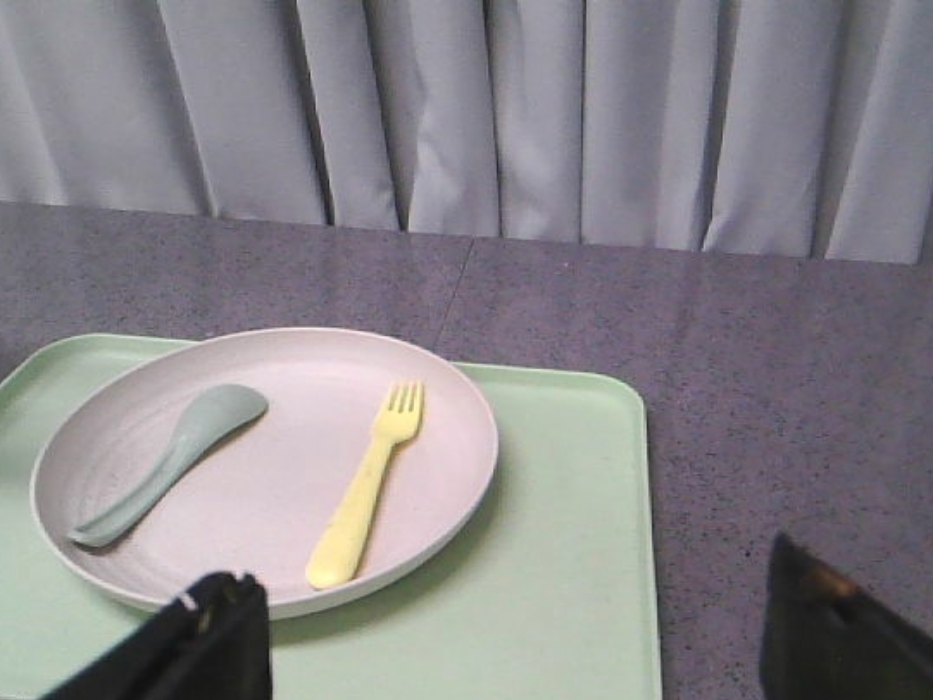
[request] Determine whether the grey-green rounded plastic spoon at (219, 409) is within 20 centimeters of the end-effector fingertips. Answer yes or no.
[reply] No.
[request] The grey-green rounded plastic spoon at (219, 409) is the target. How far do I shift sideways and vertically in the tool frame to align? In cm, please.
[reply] 15.7 centimeters to the left, 10.3 centimeters down.
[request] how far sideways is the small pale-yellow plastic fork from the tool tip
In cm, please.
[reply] 7.7 centimeters to the left.
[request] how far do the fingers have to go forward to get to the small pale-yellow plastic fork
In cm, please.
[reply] 23.8 centimeters.
